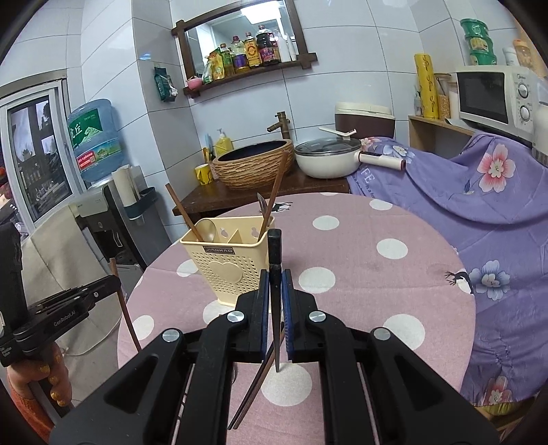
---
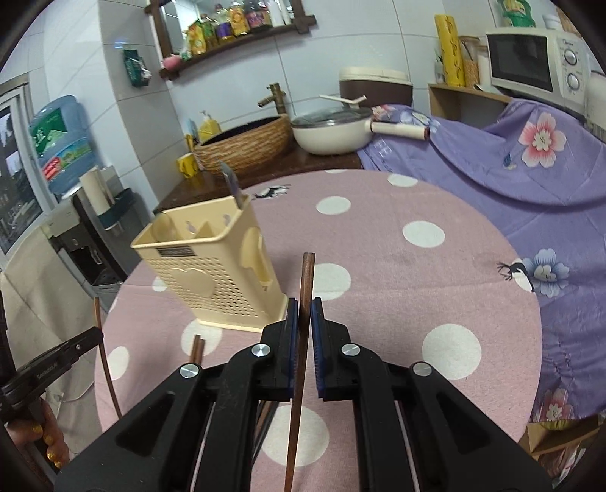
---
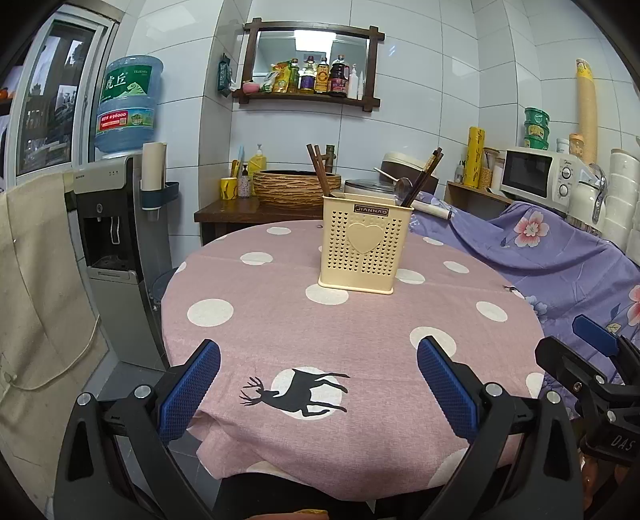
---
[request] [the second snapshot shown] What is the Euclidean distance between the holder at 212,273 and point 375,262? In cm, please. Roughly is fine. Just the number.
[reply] 22
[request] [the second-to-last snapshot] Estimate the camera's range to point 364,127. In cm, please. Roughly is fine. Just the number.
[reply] 63
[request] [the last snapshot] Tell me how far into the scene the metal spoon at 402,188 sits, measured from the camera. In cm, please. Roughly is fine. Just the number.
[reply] 38
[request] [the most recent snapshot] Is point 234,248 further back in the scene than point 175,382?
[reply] Yes.
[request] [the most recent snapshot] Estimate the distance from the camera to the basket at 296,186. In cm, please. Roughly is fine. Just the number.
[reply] 88
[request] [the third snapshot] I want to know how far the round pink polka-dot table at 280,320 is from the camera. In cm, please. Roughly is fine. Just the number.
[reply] 34
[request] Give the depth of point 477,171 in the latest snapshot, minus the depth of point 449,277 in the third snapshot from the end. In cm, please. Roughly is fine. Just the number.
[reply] 82
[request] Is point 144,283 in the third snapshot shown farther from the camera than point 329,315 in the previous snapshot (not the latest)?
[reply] Yes.
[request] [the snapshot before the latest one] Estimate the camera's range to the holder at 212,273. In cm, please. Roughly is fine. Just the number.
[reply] 21
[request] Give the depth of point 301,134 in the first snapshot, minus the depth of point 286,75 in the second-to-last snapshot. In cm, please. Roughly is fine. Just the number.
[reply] 25
